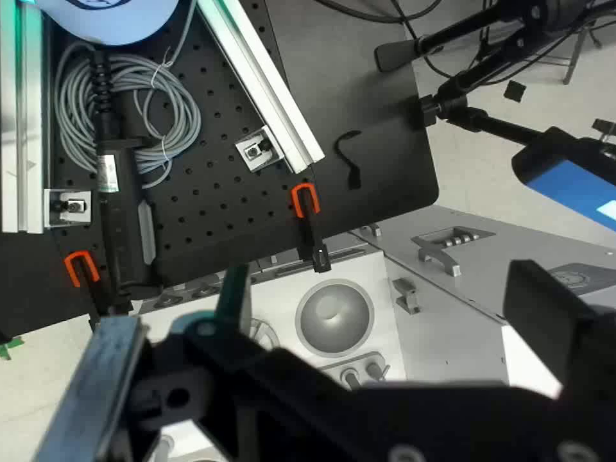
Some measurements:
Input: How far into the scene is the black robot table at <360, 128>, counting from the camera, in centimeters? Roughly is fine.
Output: 59
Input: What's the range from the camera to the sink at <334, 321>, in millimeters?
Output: 949
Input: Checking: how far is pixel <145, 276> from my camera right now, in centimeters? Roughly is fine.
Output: 52
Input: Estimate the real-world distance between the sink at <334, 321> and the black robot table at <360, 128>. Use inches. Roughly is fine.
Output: 19
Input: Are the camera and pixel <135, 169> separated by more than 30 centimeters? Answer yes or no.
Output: yes
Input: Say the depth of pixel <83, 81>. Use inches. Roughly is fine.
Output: 21
